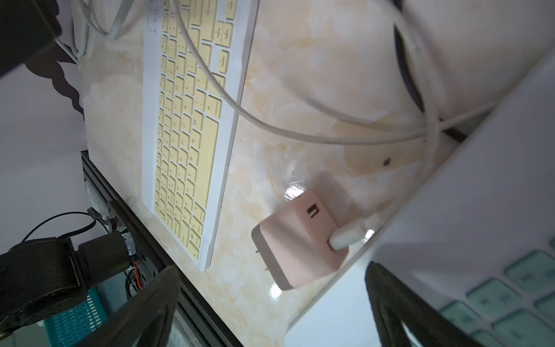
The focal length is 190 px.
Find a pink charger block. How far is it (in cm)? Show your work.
Position in the image: (291, 235)
Edges: (265, 262), (335, 223)
Apparent size = √((335 − 265)² + (262 − 223)²) = 80 px
Physical size ≈ 4.9 cm
Depth = focal length × physical size / apparent size = 190 × 4.9 / 80 = 11.6 cm
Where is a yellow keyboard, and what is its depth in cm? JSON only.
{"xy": [189, 121], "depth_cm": 18.8}
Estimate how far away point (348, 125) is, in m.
0.108
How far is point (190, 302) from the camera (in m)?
0.255
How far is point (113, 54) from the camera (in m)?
0.278
